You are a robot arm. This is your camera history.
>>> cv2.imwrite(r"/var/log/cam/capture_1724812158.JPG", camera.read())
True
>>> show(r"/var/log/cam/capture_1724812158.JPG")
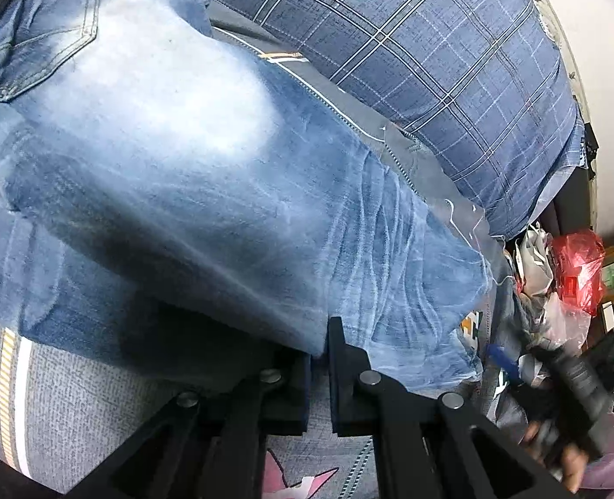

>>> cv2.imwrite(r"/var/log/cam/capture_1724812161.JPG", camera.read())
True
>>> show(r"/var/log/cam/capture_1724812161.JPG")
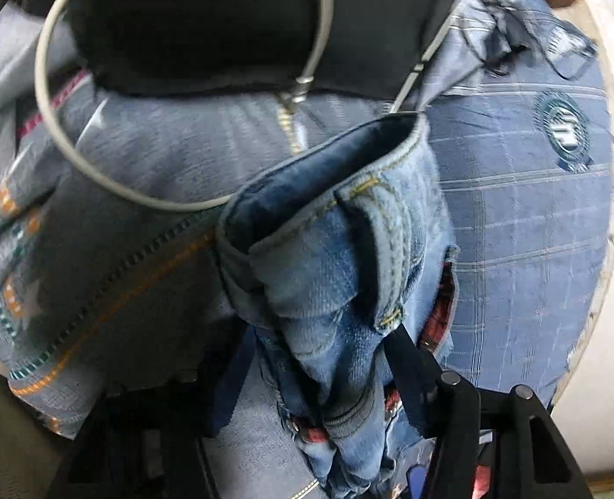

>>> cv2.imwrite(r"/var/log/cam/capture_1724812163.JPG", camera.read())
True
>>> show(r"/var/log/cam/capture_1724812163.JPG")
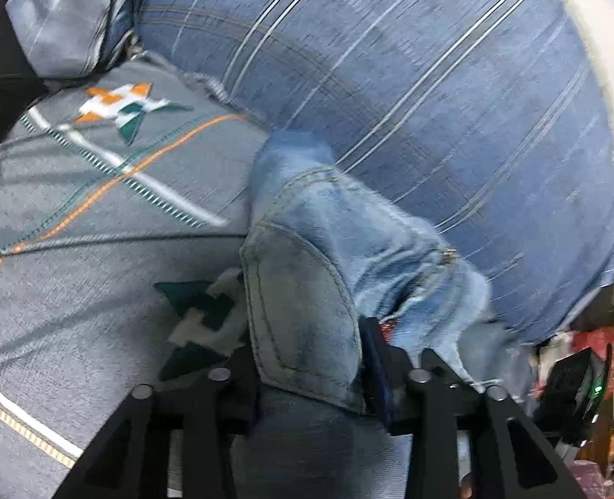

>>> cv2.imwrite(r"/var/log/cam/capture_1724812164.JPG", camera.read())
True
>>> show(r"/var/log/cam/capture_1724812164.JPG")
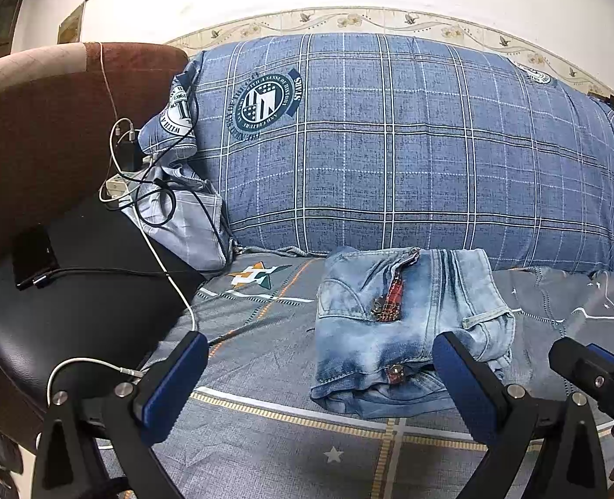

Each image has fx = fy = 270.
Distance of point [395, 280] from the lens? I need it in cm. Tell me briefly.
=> Point [395, 280] sits 27.1 centimetres from the camera.
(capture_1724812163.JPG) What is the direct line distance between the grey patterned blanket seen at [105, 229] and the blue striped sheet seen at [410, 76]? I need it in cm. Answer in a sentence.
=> The blue striped sheet seen at [410, 76] lies at a distance from the grey patterned blanket seen at [105, 229] of about 27.6 centimetres.
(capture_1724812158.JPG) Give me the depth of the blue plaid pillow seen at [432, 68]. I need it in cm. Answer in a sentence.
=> The camera sees the blue plaid pillow seen at [432, 68] at a depth of 31.4 centimetres.
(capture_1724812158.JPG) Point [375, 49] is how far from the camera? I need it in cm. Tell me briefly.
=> Point [375, 49] appears at a camera distance of 30.0 centimetres.
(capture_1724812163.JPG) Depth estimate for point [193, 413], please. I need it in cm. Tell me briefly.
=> The camera sees point [193, 413] at a depth of 6.1 centimetres.
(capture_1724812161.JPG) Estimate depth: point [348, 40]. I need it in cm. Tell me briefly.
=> In camera coordinates, point [348, 40] has a depth of 12.3 centimetres.
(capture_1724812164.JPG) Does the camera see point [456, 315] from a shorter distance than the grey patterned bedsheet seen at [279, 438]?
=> No
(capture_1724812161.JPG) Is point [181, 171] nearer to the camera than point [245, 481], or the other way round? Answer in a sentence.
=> When point [245, 481] and point [181, 171] are compared by distance to the camera, the closer is point [181, 171].
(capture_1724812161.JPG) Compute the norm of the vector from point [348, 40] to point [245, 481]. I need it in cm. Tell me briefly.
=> distance from point [348, 40] to point [245, 481] is roughly 26.9 centimetres
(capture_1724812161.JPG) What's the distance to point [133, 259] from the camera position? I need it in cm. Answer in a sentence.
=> From where the picture was taken, point [133, 259] is about 7.8 centimetres away.
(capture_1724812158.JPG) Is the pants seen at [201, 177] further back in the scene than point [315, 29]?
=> No
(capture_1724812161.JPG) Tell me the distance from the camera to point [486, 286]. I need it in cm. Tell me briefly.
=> Point [486, 286] sits 40.9 centimetres from the camera.
